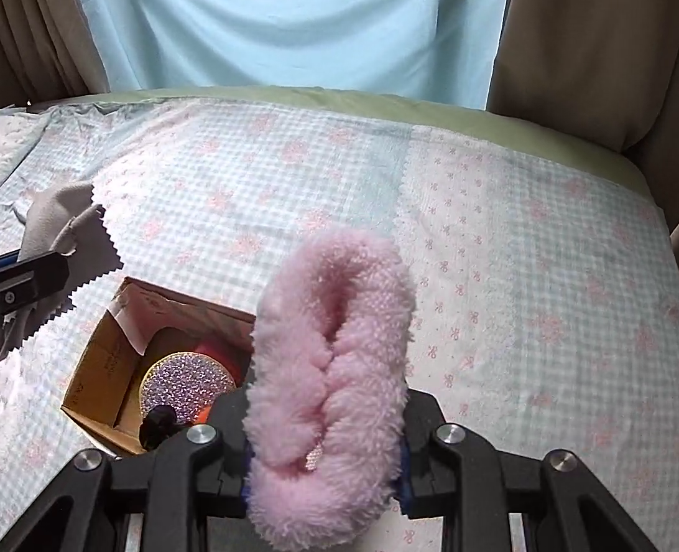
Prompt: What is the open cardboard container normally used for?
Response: It is normally used for holding and storing small items.

Prompt: What's the front-to-back distance from point (150, 417) to point (274, 247), relative to the camera? Tell me briefly.
Response: The gap is 7.9in.

Prompt: What is the depth value of the box seen at (96, 368)? Tell me briefly.
Response: Approximately 13.7in.

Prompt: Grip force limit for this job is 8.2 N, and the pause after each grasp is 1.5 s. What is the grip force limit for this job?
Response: 8.2 N

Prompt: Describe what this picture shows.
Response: A black gripper holds a fluffy pink loop of fabric over a bed with a patterned cover, with an open cardboard box of small items and a second gripper holding a grey cloth to the left.

